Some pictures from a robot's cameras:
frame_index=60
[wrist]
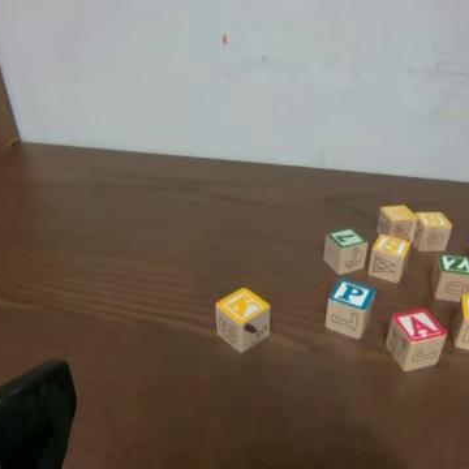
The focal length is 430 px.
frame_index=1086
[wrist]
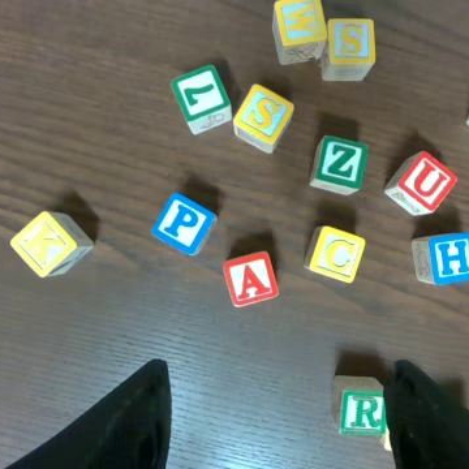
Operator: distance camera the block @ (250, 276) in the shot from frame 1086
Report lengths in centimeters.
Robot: Its depth is about 26 cm.
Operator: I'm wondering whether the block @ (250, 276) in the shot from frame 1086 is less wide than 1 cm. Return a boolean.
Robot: false
